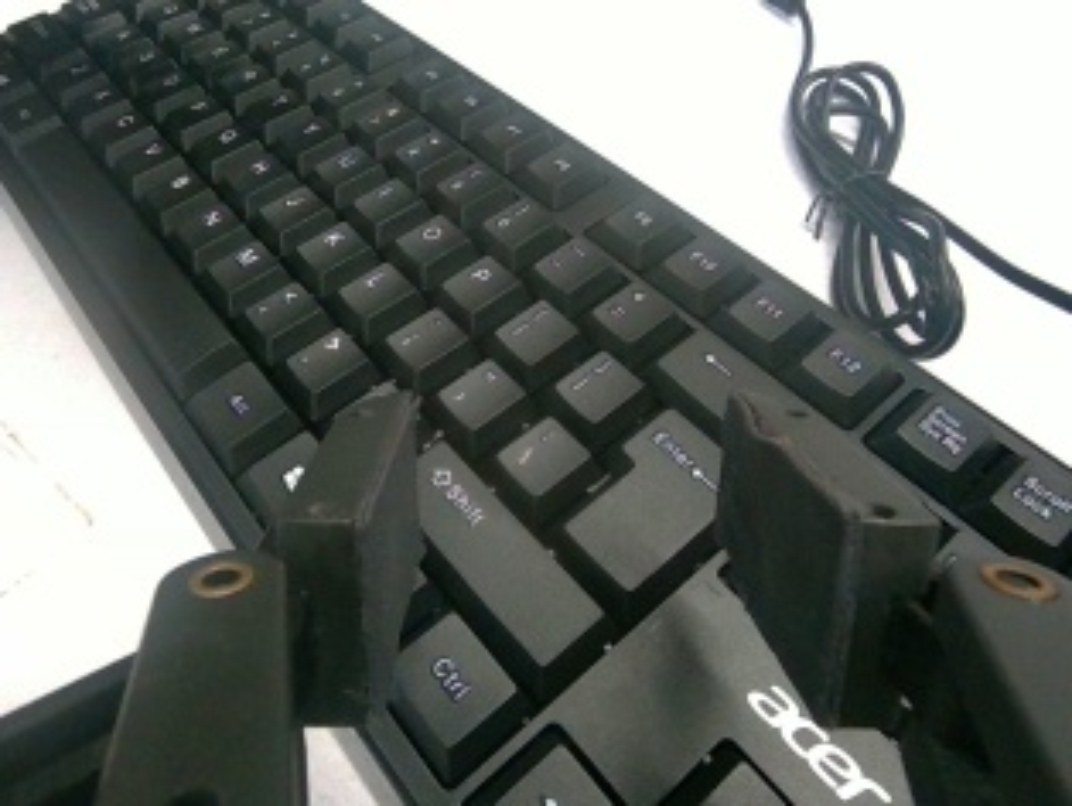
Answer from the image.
How much distance separates the camera from the Ctrl key at pixel <459, 705>? (in cm)
~11.7 cm

How much distance separates the camera from the Shift key at pixel <537, 619>? (in cm)
~12.4 cm

How much distance separates the camera from the keyboard at pixel <332, 233>? (in cm)
~17.9 cm

How broad is the Ctrl key at pixel <459, 705>? (in cm)
~1.8 cm

